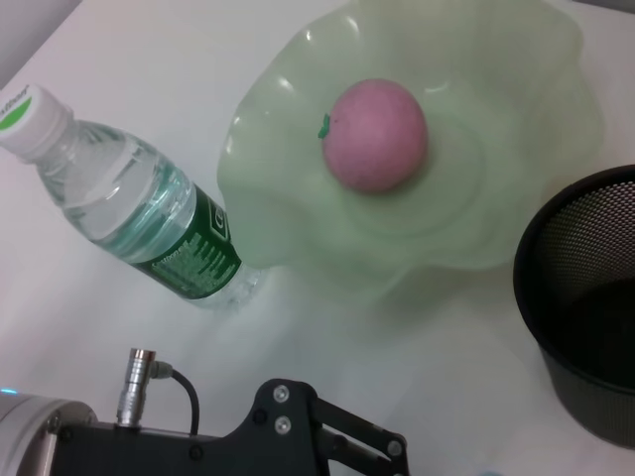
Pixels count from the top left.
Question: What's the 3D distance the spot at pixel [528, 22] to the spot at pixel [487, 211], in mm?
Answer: Looks like 106 millimetres.

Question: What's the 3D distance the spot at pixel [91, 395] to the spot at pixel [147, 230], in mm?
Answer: Looks like 157 millimetres.

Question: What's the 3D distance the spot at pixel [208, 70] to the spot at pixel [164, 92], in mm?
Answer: Looks like 46 millimetres.

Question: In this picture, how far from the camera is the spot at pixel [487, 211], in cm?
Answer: It's roughly 34.3 centimetres from the lens.

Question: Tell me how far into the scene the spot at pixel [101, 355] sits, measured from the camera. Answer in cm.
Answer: 41.7 centimetres.

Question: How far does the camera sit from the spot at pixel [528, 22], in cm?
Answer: Estimated at 33.4 centimetres.

